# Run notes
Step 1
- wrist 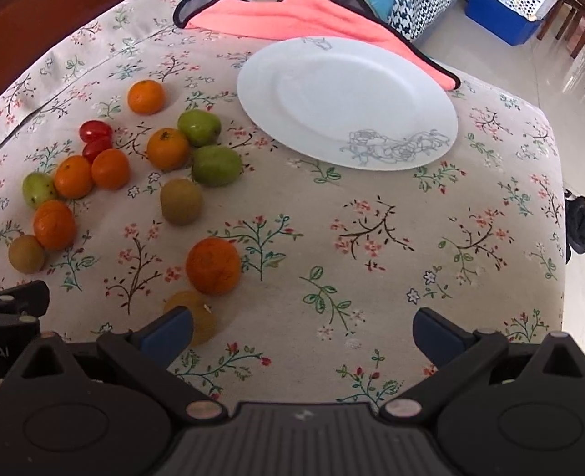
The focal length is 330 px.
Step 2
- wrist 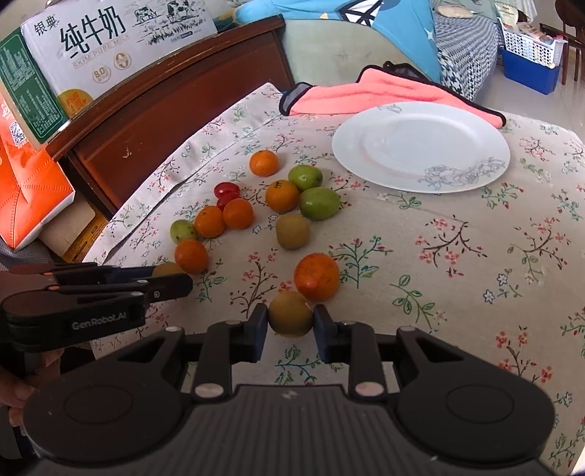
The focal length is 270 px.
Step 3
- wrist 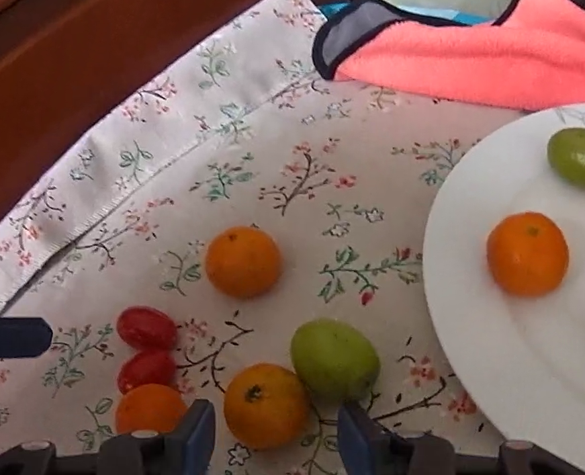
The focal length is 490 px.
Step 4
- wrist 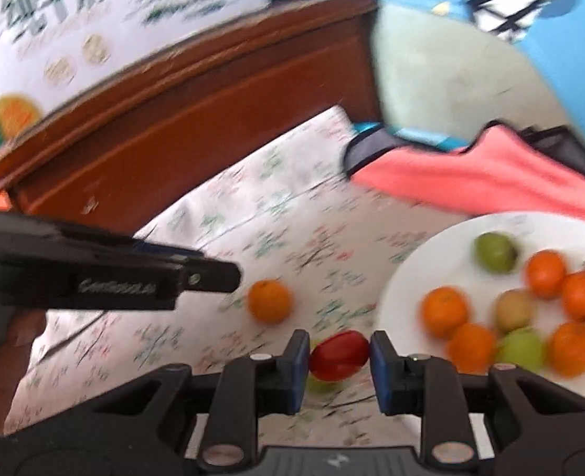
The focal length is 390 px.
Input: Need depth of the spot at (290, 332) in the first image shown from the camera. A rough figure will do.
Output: 19 cm
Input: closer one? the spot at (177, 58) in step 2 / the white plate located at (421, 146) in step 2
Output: The white plate located at (421, 146) in step 2
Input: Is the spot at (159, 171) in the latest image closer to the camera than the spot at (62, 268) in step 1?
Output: No
